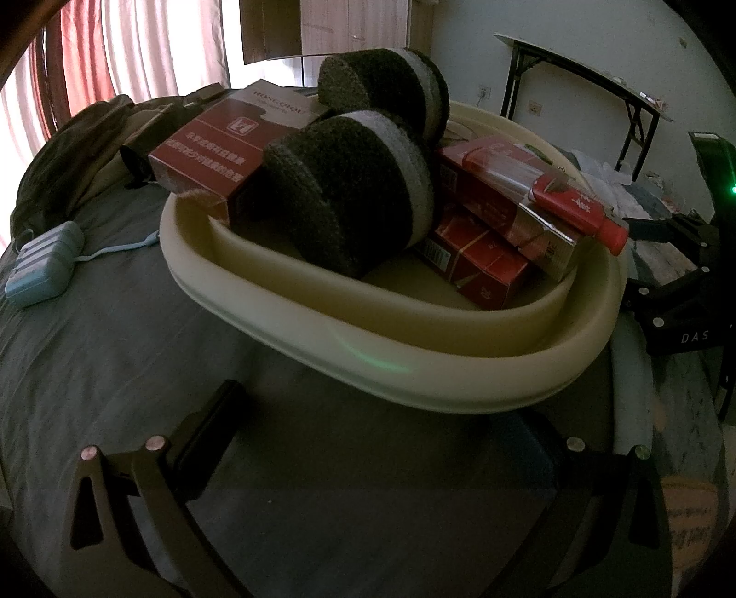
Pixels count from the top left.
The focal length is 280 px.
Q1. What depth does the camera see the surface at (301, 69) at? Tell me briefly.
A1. 1385 mm.

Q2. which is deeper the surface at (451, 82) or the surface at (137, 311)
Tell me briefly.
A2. The surface at (451, 82) is the farther one.

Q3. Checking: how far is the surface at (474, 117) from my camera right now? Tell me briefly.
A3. Roughly 196 mm from the viewpoint.

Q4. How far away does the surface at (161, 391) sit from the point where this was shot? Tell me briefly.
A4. About 100 mm.

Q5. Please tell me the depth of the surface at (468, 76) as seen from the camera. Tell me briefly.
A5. 1388 mm or so.

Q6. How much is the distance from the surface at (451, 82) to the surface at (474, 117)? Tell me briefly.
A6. I get 1945 mm.

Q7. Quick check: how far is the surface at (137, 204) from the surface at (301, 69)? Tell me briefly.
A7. Roughly 1890 mm in a straight line.

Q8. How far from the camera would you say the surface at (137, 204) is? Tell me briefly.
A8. I'd estimate 194 mm.

